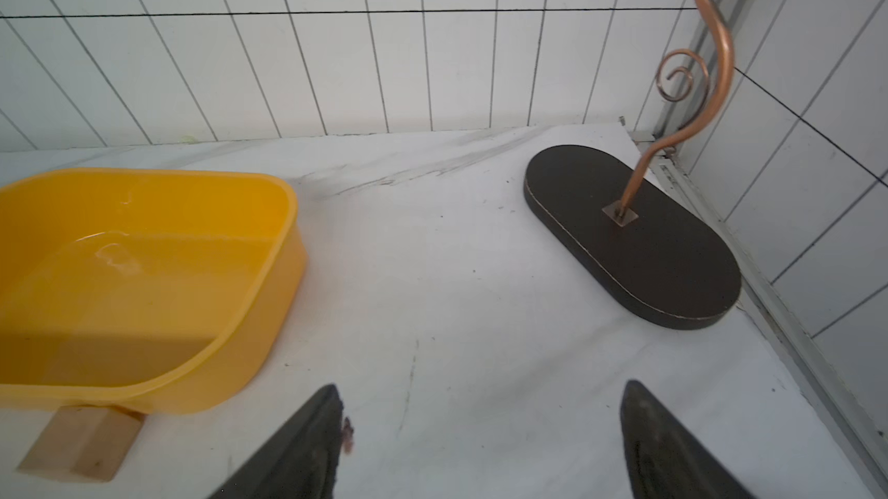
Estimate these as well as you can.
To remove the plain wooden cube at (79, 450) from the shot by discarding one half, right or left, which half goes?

Left.

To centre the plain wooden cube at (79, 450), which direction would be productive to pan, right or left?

Left.

